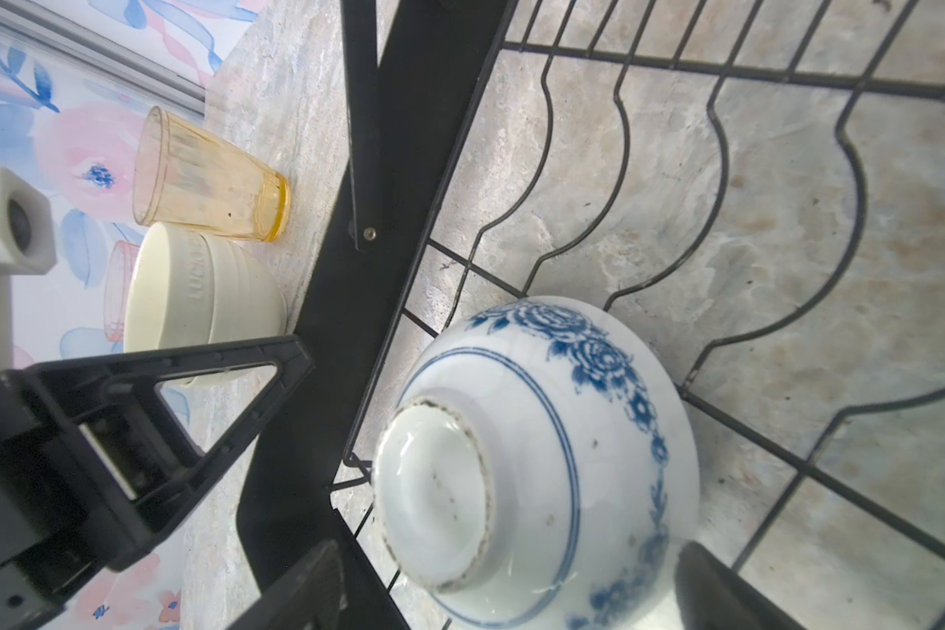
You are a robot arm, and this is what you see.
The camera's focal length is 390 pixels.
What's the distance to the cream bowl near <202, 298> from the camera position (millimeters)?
262 millimeters.

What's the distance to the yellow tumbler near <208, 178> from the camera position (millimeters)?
293 millimeters.

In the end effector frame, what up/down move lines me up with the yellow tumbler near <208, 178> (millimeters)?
Offset is 61 millimeters up.

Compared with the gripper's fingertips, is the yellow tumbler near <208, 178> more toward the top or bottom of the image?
The yellow tumbler near <208, 178> is nearer the top of the image than the gripper's fingertips.

